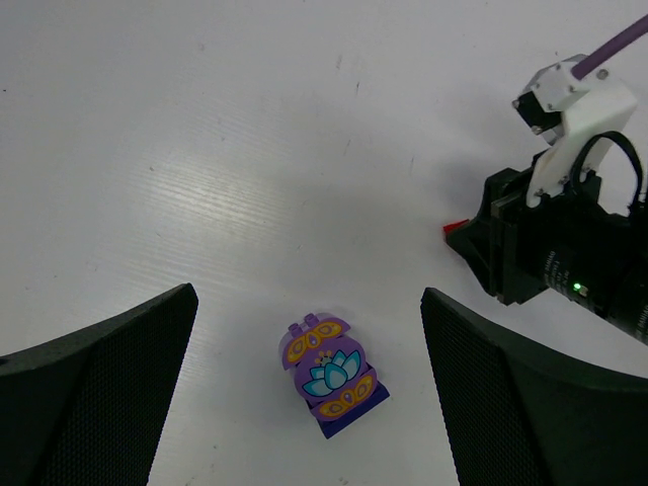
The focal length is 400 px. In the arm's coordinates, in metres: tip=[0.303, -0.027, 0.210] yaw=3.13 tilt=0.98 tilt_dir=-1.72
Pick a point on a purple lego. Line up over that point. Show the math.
Purple lego: at (334, 377)
Where the gripper would land: (270, 284)
Gap right in the image ≈ 0.051 m
Gap up in the image ≈ -0.074 m
Image right, in the arm's axes = (cos(yaw), sin(yaw)) = (cos(3.13), sin(3.13)) = (-1.000, 0.012)
Image up, in the arm's axes = (-sin(yaw), cos(yaw)) = (-0.012, -1.000)
Move = gap right · image right + gap up · image up = 0.051 · (-1.000, 0.012) + (-0.074) · (-0.012, -1.000) = (-0.050, 0.075) m
New position = tip + move = (0.303, -0.027) + (-0.050, 0.075) = (0.253, 0.048) m
Distance to move = √((-0.050)² + 0.075²) = 0.090 m
Lined up before the move (within 0.02 m)? 0.090 ≥ 0.02, so no
